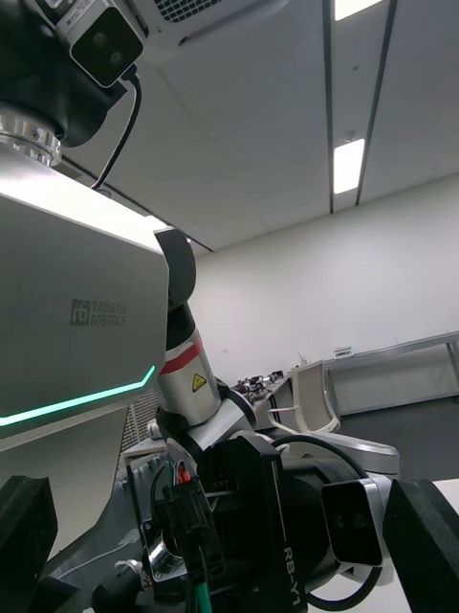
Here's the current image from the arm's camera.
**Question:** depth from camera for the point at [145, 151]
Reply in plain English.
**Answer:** In camera coordinates, the point at [145, 151] has a depth of 3132 mm.

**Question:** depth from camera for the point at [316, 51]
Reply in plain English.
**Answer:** In camera coordinates, the point at [316, 51] has a depth of 2386 mm.

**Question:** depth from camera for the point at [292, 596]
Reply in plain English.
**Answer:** In camera coordinates, the point at [292, 596] has a depth of 223 mm.

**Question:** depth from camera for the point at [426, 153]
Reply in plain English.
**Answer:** In camera coordinates, the point at [426, 153] has a depth of 4042 mm.

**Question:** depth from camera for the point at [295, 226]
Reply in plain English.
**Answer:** In camera coordinates, the point at [295, 226] has a depth of 5459 mm.

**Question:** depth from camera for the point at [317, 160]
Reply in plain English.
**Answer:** In camera coordinates, the point at [317, 160] has a depth of 3750 mm.

